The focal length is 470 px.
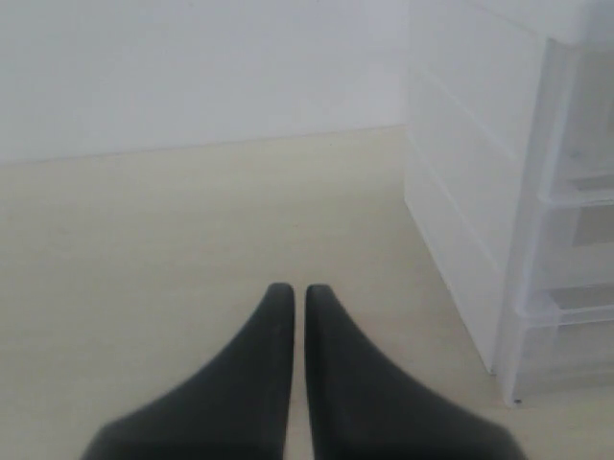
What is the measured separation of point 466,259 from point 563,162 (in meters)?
0.10

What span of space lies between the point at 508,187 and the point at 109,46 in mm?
415

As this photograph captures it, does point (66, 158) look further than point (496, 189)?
Yes

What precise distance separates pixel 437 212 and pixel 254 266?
13.4 cm

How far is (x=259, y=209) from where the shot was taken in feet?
1.34

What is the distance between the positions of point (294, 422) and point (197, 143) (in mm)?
361

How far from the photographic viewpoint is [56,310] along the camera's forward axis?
322 mm

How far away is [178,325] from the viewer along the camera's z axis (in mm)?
299

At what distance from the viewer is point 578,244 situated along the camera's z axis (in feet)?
0.66

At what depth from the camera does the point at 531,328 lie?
8.67 inches

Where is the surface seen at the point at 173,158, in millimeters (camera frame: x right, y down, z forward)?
(-142, -54, 511)

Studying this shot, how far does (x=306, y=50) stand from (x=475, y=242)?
311 millimetres

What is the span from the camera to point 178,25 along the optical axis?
1.528 ft

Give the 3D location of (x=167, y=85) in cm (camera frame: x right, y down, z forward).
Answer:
(-14.3, -12.8, 49.5)

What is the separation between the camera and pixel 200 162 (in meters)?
0.50

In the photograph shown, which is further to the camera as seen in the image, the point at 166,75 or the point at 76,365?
the point at 166,75

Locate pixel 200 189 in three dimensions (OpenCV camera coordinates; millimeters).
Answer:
(-99, -18, 447)

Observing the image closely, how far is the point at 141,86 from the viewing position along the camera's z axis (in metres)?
0.49

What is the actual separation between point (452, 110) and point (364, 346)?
203mm

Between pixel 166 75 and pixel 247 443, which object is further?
pixel 166 75

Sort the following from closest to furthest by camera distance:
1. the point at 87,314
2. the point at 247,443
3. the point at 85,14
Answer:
the point at 247,443 < the point at 87,314 < the point at 85,14

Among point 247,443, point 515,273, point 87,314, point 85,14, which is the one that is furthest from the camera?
point 85,14

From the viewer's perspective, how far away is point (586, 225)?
0.20 meters
